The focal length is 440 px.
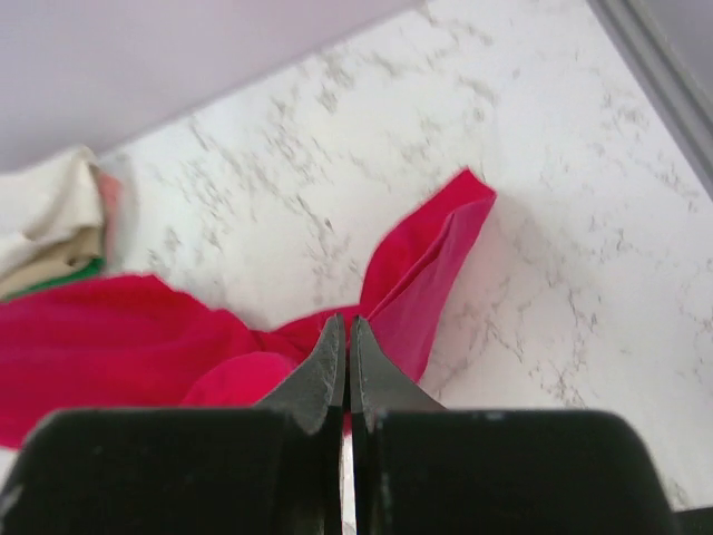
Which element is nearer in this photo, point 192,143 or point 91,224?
point 91,224

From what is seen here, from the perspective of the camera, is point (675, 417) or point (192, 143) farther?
point (192, 143)

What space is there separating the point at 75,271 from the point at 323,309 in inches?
15.52

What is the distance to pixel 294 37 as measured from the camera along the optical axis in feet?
2.23

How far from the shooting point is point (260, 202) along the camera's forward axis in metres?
0.64

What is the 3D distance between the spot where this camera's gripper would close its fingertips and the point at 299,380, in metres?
0.06

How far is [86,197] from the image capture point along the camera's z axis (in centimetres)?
66.2

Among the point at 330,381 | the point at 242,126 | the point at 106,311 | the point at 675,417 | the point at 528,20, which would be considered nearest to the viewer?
the point at 330,381

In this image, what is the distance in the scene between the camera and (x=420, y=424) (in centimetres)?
3.3

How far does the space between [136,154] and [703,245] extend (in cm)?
83.9

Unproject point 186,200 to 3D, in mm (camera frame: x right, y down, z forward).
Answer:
(-269, -110, 697)

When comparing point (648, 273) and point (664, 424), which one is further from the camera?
point (648, 273)

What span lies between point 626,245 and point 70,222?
2.368 feet

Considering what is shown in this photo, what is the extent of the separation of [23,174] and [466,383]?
76.1cm

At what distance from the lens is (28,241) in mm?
567

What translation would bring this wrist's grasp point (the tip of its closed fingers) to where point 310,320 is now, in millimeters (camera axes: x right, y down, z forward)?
(-52, 42, 380)

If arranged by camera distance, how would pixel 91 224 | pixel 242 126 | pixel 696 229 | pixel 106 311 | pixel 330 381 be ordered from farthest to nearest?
pixel 242 126, pixel 91 224, pixel 106 311, pixel 696 229, pixel 330 381

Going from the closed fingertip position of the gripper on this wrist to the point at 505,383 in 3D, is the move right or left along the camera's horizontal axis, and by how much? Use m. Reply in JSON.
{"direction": "right", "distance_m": 0.156}

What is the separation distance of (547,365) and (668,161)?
0.26 meters

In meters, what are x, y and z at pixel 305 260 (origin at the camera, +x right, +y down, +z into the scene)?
(-0.064, -0.011, 0.577)

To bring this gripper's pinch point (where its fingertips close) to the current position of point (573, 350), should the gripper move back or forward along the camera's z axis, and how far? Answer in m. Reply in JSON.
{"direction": "forward", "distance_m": 0.282}

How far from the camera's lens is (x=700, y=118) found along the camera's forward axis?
1.548 feet

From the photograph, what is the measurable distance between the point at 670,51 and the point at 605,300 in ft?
1.06

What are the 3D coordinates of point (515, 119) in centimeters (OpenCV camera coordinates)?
(20.0, -18.5, 53.8)

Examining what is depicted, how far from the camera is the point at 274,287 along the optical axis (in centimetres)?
58.0

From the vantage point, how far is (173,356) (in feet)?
1.50

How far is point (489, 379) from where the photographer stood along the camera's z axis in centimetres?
44.9
